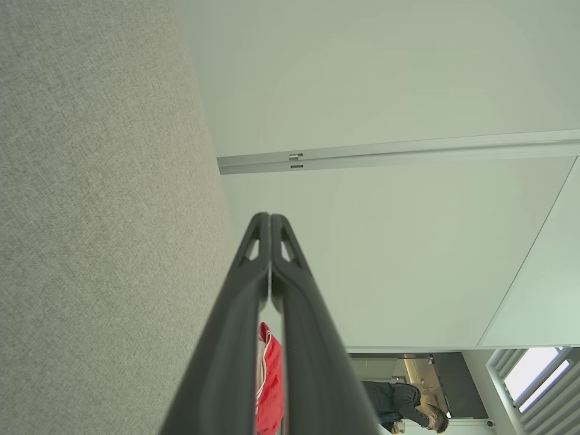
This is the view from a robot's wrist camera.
The depth of the spot at pixel (392, 120) is 72.2 centimetres.
The estimated distance from the spot at pixel (15, 227) to the spot at pixel (536, 40) is 88.9 centimetres.
Looking through the camera, the spot at pixel (52, 364) is about 14.6 centimetres away.
Of the pair the spot at pixel (525, 279) and the spot at pixel (533, 328), the one farther out is the spot at pixel (533, 328).
The segment joining the spot at pixel (396, 252) and the spot at pixel (525, 279) has a length of 43.9 centimetres.
